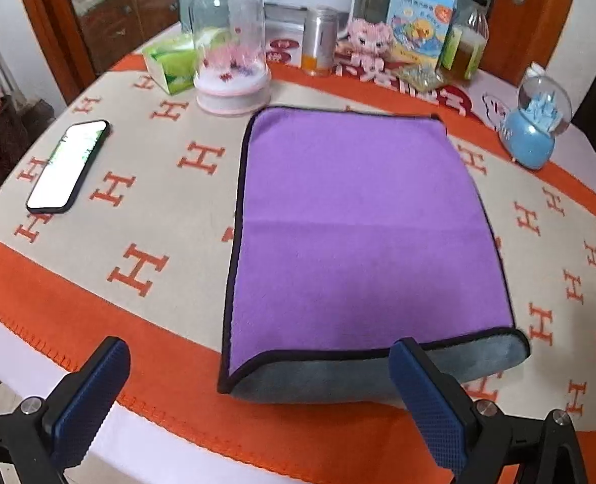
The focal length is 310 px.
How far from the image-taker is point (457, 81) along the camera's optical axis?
50.6cm

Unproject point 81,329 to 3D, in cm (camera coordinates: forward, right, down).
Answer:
(22.7, -19.6, 8.0)

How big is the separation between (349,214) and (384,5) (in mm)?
515

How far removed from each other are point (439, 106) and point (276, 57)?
295mm

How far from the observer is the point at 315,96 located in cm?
42.0

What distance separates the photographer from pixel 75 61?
2.817ft

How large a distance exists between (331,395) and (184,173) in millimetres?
271

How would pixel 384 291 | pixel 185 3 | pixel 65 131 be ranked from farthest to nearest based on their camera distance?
pixel 185 3 → pixel 65 131 → pixel 384 291

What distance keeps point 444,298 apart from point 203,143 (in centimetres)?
31.8

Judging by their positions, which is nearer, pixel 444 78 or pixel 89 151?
pixel 89 151

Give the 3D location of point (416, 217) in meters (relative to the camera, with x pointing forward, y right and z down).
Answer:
(0.317, 0.127, -0.026)

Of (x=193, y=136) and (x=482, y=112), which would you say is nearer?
(x=193, y=136)

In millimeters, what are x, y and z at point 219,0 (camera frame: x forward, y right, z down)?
(265, -77, -274)

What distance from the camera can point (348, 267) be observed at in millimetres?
281

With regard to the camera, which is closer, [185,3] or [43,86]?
[185,3]

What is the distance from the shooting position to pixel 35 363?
201mm

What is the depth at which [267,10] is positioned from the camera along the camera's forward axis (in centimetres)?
53.6

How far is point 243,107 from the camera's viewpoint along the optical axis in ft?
1.239

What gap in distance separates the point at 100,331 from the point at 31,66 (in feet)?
4.852

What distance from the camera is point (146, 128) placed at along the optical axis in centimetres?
36.6

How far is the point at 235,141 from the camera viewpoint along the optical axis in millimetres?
359

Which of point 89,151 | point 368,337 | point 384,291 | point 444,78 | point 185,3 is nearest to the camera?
point 368,337

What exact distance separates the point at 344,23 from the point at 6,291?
2.325 ft
